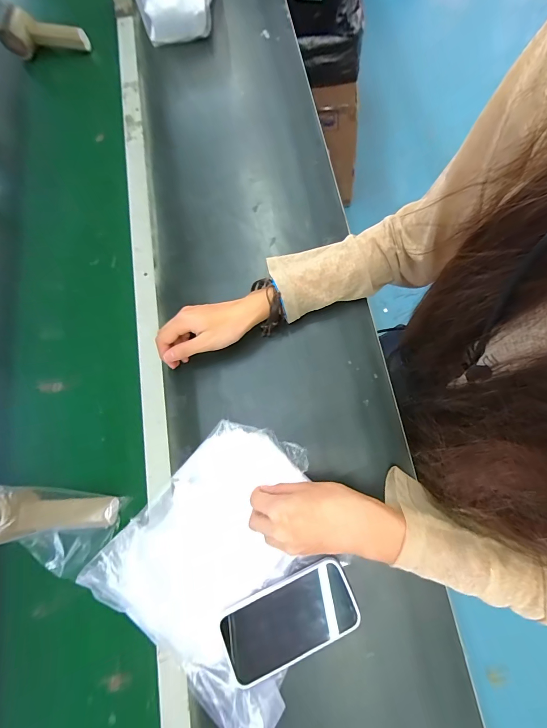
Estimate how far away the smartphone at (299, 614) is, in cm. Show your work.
Edges: (227, 654), (351, 588)
Real size parallel to the image plane ≈ 15.7 cm
Apparent size = √((351 − 227)² + (654 − 588)²) = 140 px
Focal length ≈ 320 px
Depth = focal length × real size / apparent size = 320 × 15.7 / 140 = 35.9 cm
